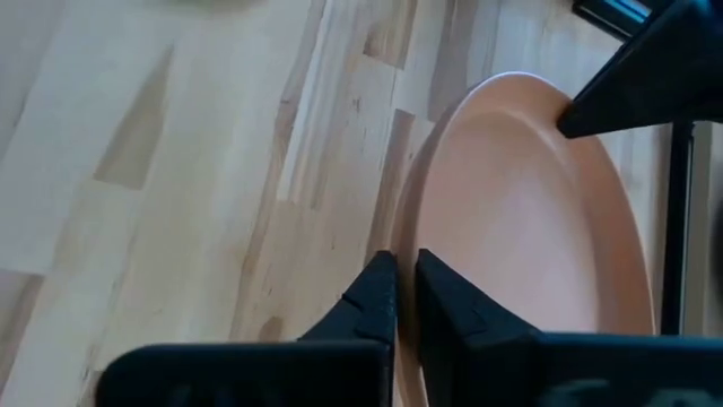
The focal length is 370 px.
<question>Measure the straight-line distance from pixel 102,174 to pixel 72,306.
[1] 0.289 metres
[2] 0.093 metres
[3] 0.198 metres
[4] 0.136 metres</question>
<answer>2</answer>
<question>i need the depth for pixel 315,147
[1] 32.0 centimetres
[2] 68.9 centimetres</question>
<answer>1</answer>
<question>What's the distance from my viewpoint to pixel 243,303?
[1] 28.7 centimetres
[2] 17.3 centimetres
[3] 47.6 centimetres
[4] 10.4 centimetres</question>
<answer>1</answer>
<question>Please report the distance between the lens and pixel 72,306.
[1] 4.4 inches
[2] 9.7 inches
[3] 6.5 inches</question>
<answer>2</answer>
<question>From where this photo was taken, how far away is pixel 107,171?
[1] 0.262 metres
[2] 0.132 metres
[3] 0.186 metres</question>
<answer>1</answer>
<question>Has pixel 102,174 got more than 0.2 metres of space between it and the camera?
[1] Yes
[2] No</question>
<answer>1</answer>
